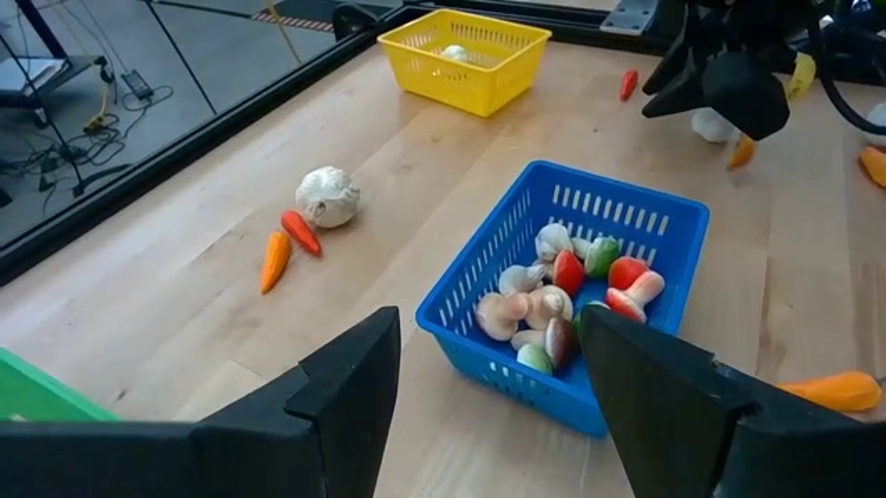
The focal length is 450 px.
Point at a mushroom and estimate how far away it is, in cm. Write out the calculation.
Pixel: (503, 310)
Edges: (476, 315), (523, 317)
Size in the image = sqrt((523 - 476)^2 + (317 - 315)^2) = 47 px
True size ≈ 2.7 cm
Depth = focal length * true size / size in the image = 450 * 2.7 / 47 = 25.9 cm
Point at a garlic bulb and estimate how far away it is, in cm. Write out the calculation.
Pixel: (327, 195)
Edges: (305, 175), (349, 219)
Size in the image = sqrt((349 - 305)^2 + (219 - 175)^2) = 62 px
True size ≈ 4.6 cm
Depth = focal length * true size / size in the image = 450 * 4.6 / 62 = 33.4 cm
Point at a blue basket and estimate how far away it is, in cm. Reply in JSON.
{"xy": [656, 222], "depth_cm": 27.8}
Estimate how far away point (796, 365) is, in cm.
24.9
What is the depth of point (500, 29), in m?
0.499
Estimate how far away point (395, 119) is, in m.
0.470
